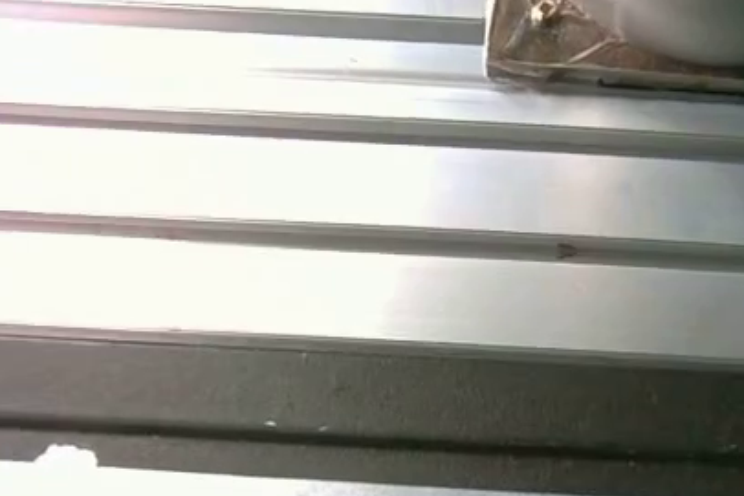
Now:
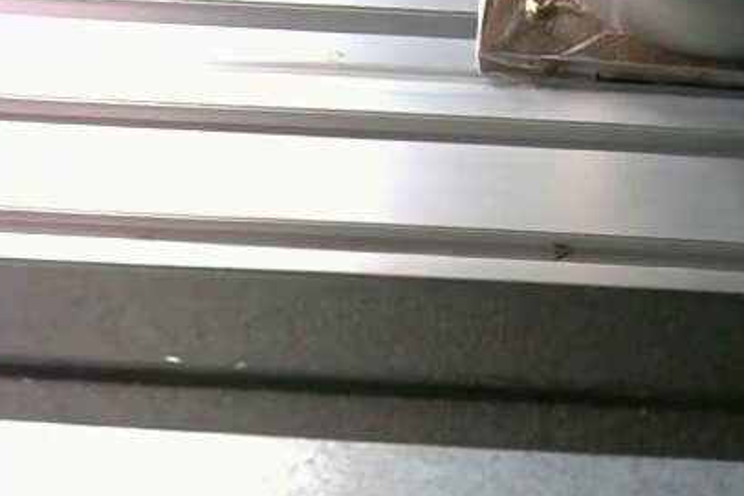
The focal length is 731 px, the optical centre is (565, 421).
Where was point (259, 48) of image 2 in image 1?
[275, 54]
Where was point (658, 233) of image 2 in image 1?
[657, 235]
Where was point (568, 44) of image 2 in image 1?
[573, 52]
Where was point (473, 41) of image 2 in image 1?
[480, 48]
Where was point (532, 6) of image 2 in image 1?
[537, 14]
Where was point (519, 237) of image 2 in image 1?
[525, 238]
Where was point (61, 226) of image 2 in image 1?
[91, 227]
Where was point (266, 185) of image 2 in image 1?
[284, 188]
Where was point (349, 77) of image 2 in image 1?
[361, 83]
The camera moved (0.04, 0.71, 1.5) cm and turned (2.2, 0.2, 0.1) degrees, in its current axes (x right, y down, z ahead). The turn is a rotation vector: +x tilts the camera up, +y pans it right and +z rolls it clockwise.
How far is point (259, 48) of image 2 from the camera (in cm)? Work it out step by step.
In image 1: (275, 54)
Lens distortion: small
With the camera's turn undone = (275, 54) rotated by (-2.2, -0.2, -0.1) degrees = (277, 89)
Parallax in y = 89 − 48 = 41 px
Pixels from centre = 89 − 421 = -332 px
Depth = (focal length × move down − pixels from centre × move ahead) / parallax = (731 × 0.71 − (-332) × 1.5) / 41 = (519.01 − (-498)) / 41 = 1017.01 / 41 = 24.8 cm
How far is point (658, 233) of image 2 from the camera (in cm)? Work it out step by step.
In image 1: (657, 235)
Lens distortion: small
With the camera's turn undone = (657, 235) rotated by (-2.2, -0.2, -0.1) degrees = (653, 265)
Parallax in y = 265 − 233 = 32 px
Pixels from centre = 265 − 421 = -156 px
Depth = (focal length × move down − pixels from centre × move ahead) / parallax = (731 × 0.71 − (-156) × 1.5) / 32 = (519.01 − (-234)) / 32 = 753.01 / 32 = 23.5 cm
